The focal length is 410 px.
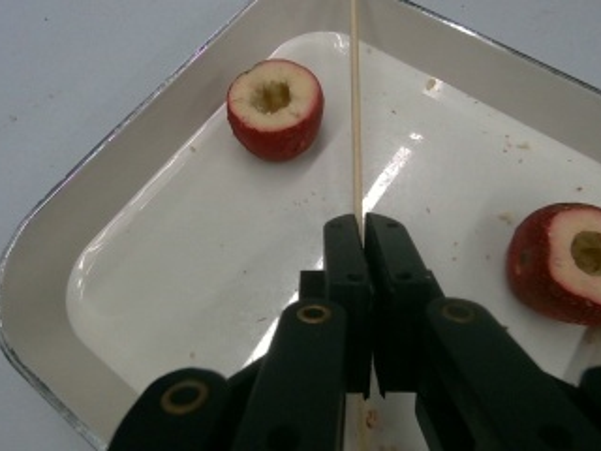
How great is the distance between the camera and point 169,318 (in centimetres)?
11.6

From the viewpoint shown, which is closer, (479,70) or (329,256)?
(329,256)

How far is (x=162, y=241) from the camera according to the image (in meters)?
0.12

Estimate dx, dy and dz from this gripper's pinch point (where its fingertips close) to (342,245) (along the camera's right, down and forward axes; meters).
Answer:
(-0.005, -0.003, -0.024)

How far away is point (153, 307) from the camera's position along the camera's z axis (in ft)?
0.38

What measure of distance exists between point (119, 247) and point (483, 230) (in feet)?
0.36

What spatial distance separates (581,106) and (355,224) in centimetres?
8.2

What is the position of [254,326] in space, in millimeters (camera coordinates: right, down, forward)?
(-13, 28, 113)

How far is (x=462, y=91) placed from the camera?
13.6 cm

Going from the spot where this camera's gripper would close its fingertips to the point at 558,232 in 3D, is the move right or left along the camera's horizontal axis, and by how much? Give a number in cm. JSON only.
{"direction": "right", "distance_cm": 4.8}

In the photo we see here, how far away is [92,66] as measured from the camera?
0.16 m

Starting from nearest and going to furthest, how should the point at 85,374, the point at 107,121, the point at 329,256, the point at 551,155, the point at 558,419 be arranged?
the point at 558,419 < the point at 329,256 < the point at 85,374 < the point at 551,155 < the point at 107,121

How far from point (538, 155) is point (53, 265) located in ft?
0.49

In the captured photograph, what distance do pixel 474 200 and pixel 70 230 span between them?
4.69 inches

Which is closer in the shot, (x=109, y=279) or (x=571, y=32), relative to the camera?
(x=109, y=279)

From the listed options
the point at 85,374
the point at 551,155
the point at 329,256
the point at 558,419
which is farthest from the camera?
the point at 551,155

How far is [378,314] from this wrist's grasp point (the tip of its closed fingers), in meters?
0.03

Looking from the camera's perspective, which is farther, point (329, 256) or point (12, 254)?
point (12, 254)

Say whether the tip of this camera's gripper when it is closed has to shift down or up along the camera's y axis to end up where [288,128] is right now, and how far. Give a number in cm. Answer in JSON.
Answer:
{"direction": "up", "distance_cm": 3.5}

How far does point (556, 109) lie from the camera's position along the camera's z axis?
0.12m

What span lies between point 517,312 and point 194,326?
0.291 feet

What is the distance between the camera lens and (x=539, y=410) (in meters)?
0.05

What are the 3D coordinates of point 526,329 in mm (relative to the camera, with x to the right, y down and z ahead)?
(61, 28, 107)

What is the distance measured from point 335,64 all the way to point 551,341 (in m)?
0.11

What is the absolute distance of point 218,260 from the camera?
120 mm

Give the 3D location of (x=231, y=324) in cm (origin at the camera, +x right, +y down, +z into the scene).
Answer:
(-1.9, 2.7, 11.4)

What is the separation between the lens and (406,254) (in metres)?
0.08
